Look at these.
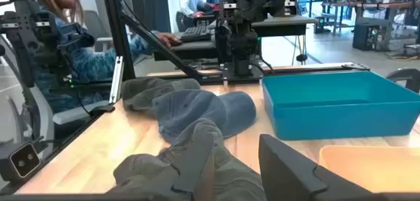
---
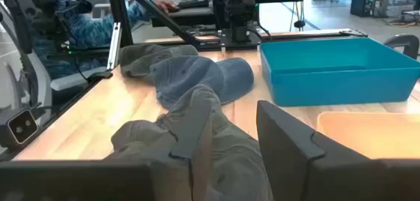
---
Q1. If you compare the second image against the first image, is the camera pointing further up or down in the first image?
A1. up

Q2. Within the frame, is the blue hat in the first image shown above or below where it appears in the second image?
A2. below

